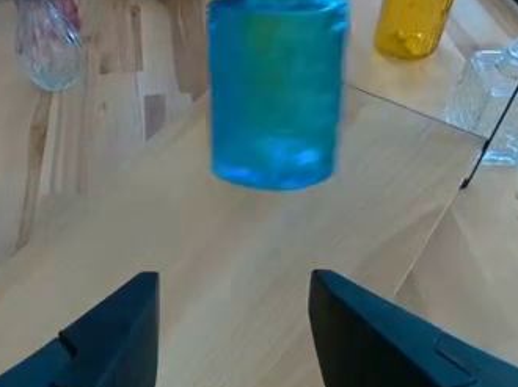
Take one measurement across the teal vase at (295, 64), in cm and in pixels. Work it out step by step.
Actual span ≈ 6.0 cm
Edges: (209, 64), (344, 64)
Apparent span = 344 − 209 = 135 px
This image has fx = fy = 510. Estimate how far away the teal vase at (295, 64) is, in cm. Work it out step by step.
Distance = focal length × actual span ÷ apparent span = 510 × 6.0 ÷ 135 = 22.7 cm
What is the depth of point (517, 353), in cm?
30.4
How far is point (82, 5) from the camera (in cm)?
59.8
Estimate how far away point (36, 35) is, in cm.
45.1
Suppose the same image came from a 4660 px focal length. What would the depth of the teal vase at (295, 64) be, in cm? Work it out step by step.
Distance = focal length × actual span ÷ apparent span = 4660 × 6.0 ÷ 135 = 207.1 cm
